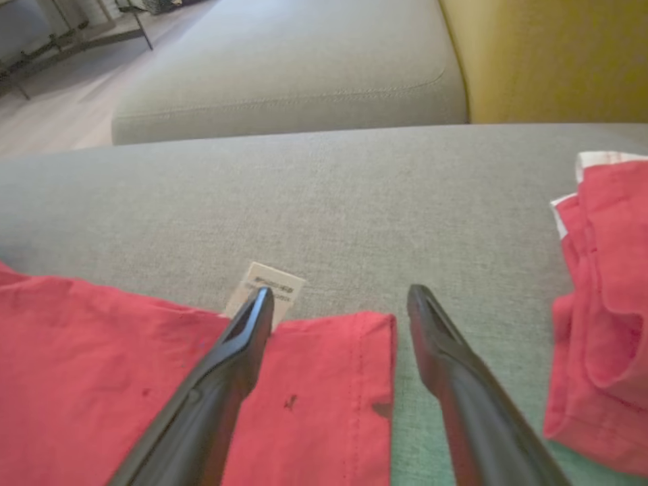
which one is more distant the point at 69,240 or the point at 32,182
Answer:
The point at 32,182
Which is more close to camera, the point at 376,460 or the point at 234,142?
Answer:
The point at 376,460
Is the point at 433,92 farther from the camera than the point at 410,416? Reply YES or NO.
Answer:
YES
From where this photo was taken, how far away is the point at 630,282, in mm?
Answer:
109 mm
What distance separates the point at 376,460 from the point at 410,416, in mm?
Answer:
22 mm
